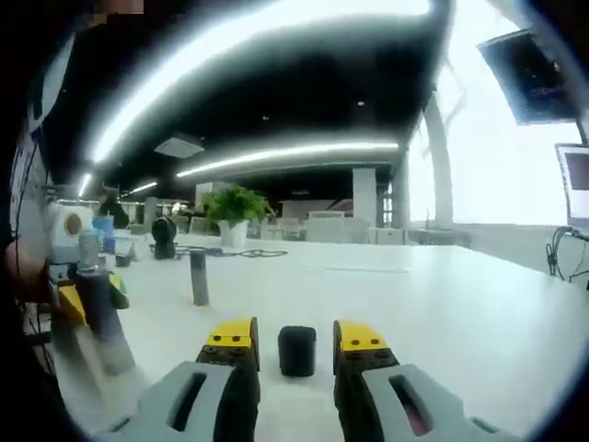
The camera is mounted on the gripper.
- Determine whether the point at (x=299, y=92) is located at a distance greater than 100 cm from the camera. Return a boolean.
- True
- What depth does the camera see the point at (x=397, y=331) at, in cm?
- 18.2 cm
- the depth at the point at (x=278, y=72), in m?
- 1.801 m
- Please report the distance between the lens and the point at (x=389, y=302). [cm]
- 26.6 cm
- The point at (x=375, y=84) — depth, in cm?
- 194.9 cm
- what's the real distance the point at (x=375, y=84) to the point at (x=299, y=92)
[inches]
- 41.6 in
